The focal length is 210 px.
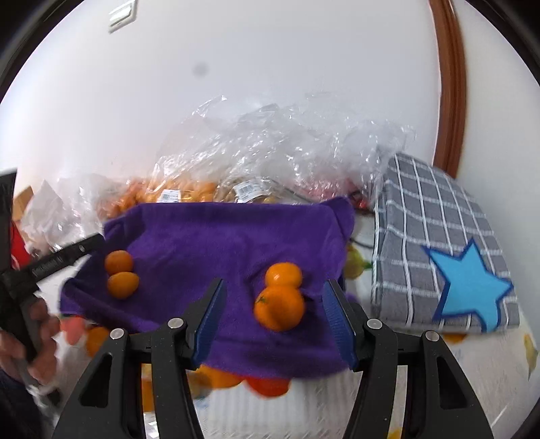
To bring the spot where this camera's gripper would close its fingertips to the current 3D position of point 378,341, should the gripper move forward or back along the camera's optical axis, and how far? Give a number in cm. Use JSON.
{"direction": "back", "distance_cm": 6.9}

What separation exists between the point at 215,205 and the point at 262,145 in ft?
0.466

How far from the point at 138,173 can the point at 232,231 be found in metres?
0.346

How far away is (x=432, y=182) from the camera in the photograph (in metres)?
0.278

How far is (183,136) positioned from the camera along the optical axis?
36.2 cm

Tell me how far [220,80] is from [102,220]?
0.371 meters

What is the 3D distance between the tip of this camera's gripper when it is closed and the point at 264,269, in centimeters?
10.4

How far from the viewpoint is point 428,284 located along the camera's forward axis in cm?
17.5

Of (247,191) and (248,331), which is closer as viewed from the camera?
(248,331)

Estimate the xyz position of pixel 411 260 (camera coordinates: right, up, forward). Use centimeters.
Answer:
(16.5, -3.6, 20.8)

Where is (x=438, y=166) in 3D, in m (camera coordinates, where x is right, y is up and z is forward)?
(0.436, 0.166, 0.404)

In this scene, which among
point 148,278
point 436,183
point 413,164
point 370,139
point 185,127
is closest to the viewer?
point 148,278

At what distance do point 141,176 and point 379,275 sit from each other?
1.764ft

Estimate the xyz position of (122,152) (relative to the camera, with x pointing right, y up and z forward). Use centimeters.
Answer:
(-38.6, 19.7, 40.0)

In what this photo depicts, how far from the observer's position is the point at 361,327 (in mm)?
69

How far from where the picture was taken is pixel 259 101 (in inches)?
14.34

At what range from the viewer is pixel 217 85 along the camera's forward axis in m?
0.339

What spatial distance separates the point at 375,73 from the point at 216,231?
0.460 m

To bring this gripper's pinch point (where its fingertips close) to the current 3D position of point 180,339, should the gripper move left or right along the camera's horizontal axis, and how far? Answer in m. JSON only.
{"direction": "left", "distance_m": 0.034}

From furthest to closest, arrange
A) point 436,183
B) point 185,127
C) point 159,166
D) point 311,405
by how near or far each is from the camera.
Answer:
1. point 159,166
2. point 185,127
3. point 436,183
4. point 311,405

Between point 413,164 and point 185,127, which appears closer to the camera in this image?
point 413,164

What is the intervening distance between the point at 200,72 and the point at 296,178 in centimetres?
30.5

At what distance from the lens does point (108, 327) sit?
149 mm

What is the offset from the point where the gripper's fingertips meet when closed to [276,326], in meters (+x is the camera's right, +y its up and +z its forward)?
(0.001, -0.041, 0.027)

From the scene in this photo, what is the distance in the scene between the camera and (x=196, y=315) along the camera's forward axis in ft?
0.237

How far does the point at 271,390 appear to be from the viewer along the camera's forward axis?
0.130 meters

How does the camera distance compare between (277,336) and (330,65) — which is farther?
(330,65)
